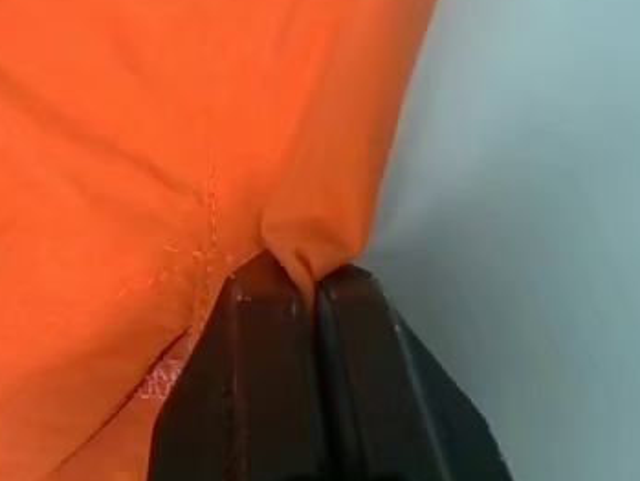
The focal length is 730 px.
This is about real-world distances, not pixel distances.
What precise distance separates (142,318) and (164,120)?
0.03 meters

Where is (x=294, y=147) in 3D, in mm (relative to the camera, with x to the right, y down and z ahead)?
(-4, -12, 94)

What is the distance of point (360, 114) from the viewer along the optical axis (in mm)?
92

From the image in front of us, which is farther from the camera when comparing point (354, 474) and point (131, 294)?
point (131, 294)

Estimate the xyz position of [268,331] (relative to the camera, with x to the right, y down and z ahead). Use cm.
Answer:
(-0.5, 0.9, 7.3)

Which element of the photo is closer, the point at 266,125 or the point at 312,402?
the point at 312,402

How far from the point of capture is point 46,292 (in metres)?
0.10

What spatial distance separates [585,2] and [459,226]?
0.121ft

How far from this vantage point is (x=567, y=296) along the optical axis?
10.5cm

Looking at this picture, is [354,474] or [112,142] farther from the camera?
[112,142]

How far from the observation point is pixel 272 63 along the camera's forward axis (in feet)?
0.32

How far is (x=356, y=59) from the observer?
9.3 centimetres

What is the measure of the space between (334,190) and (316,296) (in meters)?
0.02

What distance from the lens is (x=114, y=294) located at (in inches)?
3.89

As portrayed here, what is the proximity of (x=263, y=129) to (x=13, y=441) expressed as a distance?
5.5cm

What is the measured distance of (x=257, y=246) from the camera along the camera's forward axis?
97 mm

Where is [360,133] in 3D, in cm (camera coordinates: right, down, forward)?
(0.5, -1.3, 9.2)

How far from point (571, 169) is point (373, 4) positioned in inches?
1.44

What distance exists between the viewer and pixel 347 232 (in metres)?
0.09

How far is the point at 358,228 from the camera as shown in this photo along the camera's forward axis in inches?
3.53

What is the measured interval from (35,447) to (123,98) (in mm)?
51
